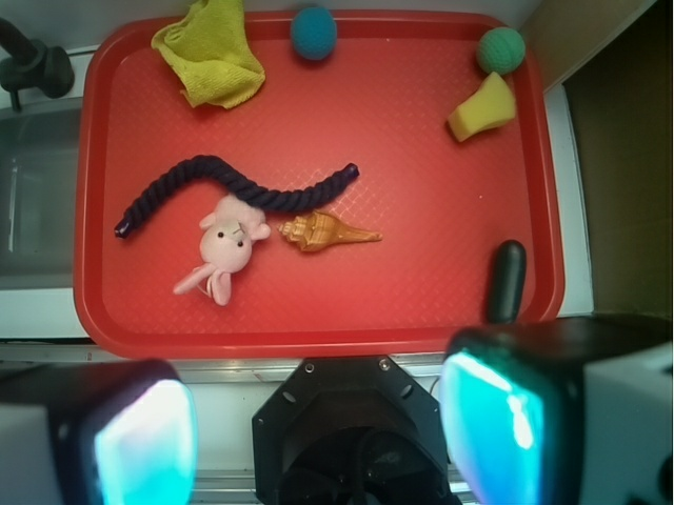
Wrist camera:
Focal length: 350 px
Distance of the spot at (420, 351) from the lens? In inches, please. Round it. Tell me briefly.
Somewhere near 11 inches.
Please estimate how far the spot at (420, 351) lies from the spot at (363, 121). In inches, please. Round it. Tell me briefly.
Estimated: 8 inches.
What distance separates the spot at (363, 121) from the camera? In inches, please. Round it. Tell me briefly.
That's 12 inches.
What's the camera depth reading for the spot at (586, 156)? In inches, please. Round it. Tell me briefly.
Close to 12 inches.
Is the spot at (373, 112) in excess of 20 inches from the lens?
No
Check: the spot at (253, 116) nearer than 6 inches to camera?
No
